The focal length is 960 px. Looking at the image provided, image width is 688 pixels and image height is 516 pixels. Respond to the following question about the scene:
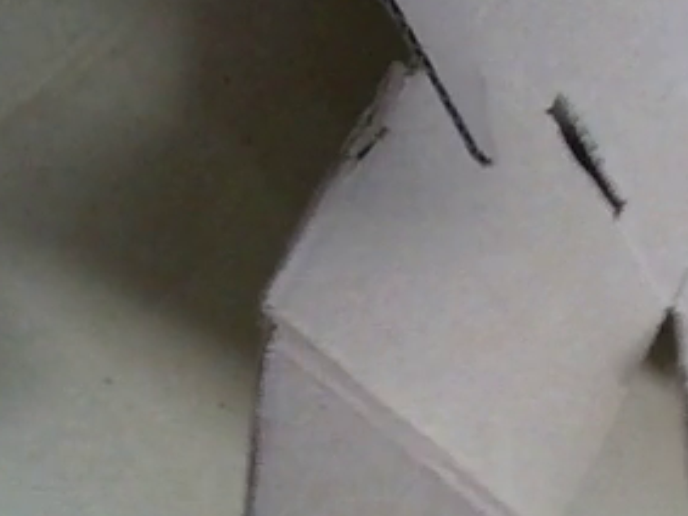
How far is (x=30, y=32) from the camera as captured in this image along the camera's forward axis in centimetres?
12.0

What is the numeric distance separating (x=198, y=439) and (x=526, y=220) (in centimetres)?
6.0

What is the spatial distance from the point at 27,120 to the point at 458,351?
0.067 m

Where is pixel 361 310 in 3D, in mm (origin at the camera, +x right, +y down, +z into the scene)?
(2, 7, 123)

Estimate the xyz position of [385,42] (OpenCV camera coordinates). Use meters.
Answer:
(0.007, -0.034, 0.153)

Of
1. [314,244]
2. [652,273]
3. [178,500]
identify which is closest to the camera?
[314,244]

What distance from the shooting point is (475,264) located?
0.454ft

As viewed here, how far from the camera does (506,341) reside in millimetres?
149

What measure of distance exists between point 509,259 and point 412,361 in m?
0.024

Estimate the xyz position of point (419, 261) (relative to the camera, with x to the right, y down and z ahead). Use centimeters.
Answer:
(1.0, 0.1, 12.9)

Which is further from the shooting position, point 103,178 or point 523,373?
point 523,373

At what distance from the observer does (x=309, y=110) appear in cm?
14.7

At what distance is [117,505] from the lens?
0.139 meters

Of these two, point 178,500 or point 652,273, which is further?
point 652,273

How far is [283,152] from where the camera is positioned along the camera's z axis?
0.145 m

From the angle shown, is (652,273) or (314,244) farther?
(652,273)

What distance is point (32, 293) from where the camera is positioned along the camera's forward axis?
0.413 ft

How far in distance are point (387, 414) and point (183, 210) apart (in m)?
0.041

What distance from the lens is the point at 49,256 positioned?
126 mm

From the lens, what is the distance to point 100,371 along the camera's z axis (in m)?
0.133

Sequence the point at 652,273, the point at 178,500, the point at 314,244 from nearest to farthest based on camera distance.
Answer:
the point at 314,244 < the point at 178,500 < the point at 652,273

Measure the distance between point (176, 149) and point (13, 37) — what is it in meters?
0.026

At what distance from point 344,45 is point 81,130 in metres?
0.044
